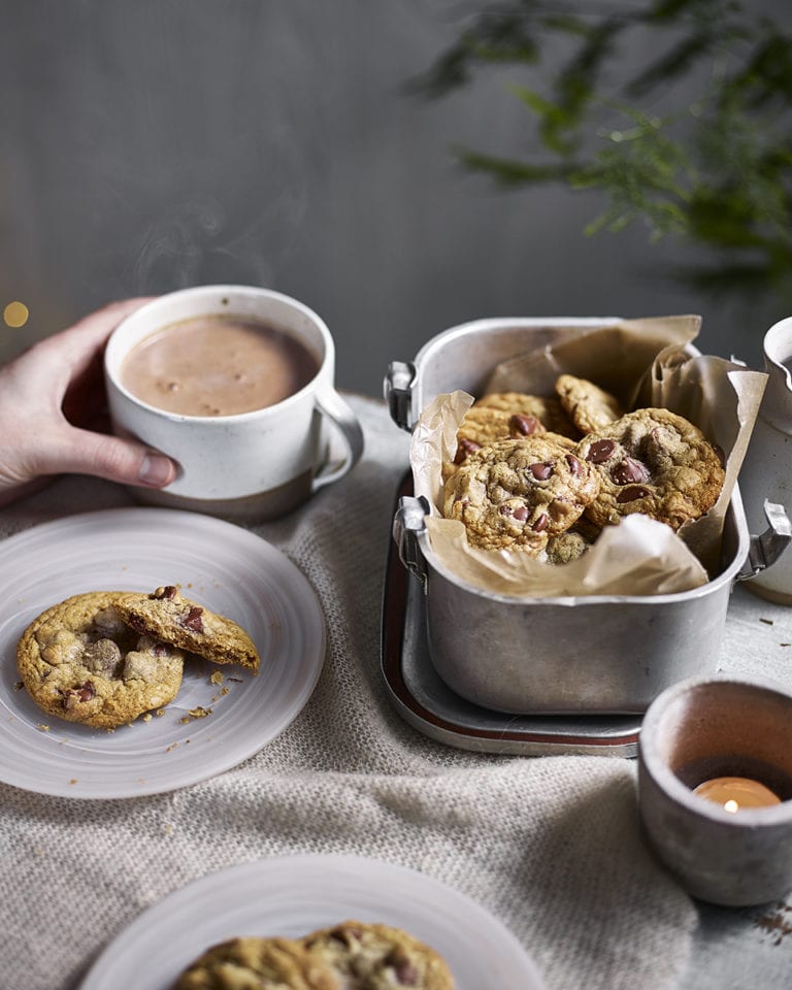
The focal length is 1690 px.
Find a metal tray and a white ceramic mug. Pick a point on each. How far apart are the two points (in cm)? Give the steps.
Metal tray: at (462, 713), depth ~ 67.2 cm
White ceramic mug: at (240, 440), depth ~ 73.8 cm
Gap in the image plane ~ 14.5 cm
Depth gap = 73.8 - 67.2 = 6.6 cm
Distance = sqrt(gap in the image plane**2 + depth gap**2) = sqrt(14.5**2 + 6.6**2) = 15.9 cm
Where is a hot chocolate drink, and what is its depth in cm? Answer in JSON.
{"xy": [218, 367], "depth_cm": 78.3}
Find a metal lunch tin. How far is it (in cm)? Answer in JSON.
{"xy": [570, 626], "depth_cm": 62.4}
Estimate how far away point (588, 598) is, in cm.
61.2
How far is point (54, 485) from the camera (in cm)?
80.5
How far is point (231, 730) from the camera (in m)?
0.66
